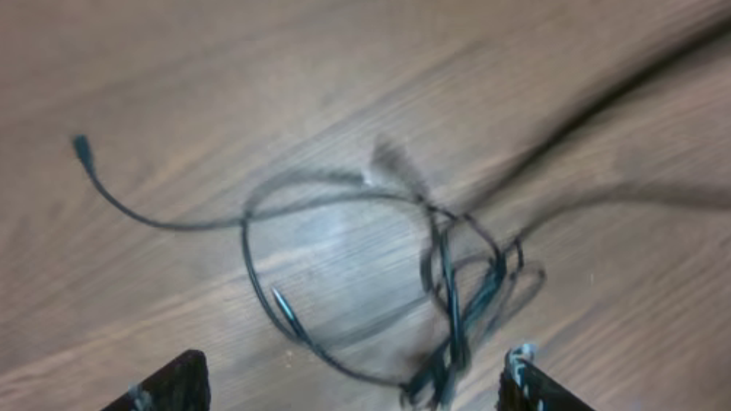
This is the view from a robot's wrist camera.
[INFO] farther from viewpoint pixel <599, 400> vs pixel <702, 91>: pixel <702, 91>
[INFO] far object pixel <93, 365> vs pixel <332, 10>: pixel <332, 10>
[INFO] measured distance pixel <93, 365> to pixel <332, 10>: 0.393 m
[INFO] estimated 3D distance, pixel <491, 3> to pixel <702, 91>: 0.241 m
[INFO] depth reading for pixel <718, 13>: 0.520 m
[INFO] depth to pixel <491, 3>: 0.498 m
